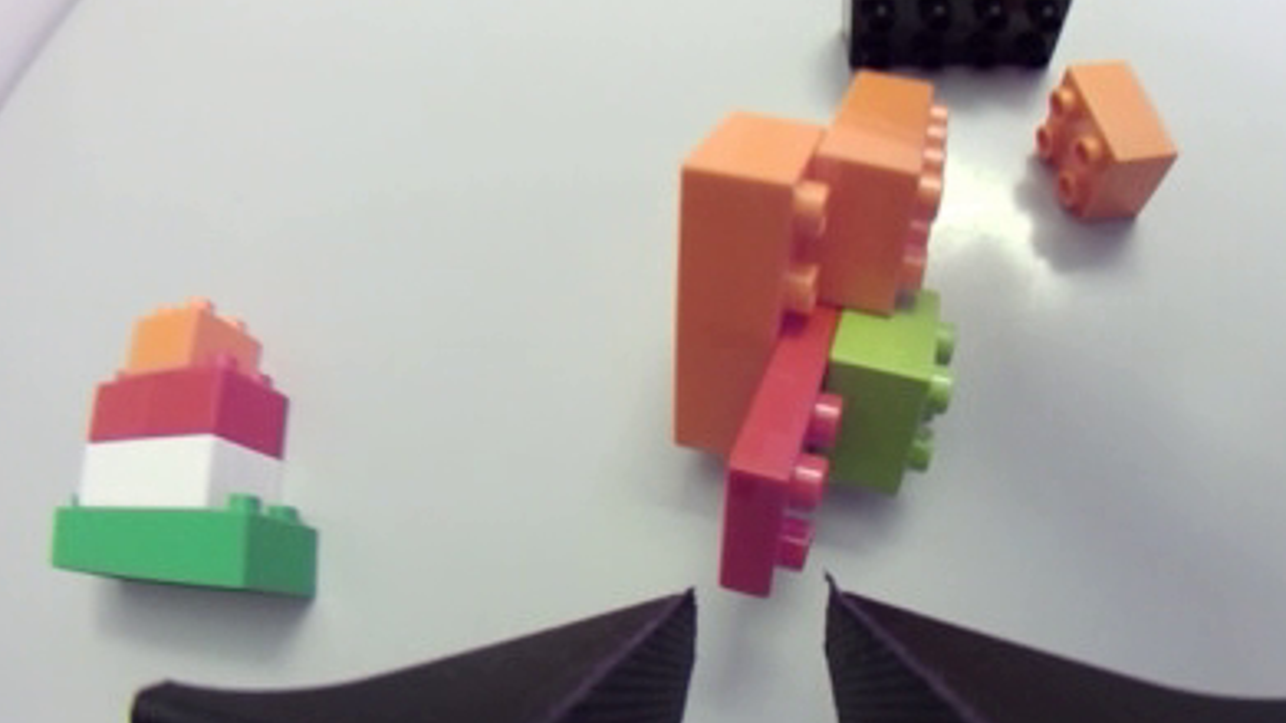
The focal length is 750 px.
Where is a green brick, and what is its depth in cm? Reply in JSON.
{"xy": [889, 379], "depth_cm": 13.2}
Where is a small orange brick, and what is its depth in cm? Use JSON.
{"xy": [1106, 149], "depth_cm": 15.6}
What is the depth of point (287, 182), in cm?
21.1
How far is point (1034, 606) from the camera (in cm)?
15.7
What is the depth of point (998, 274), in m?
0.18
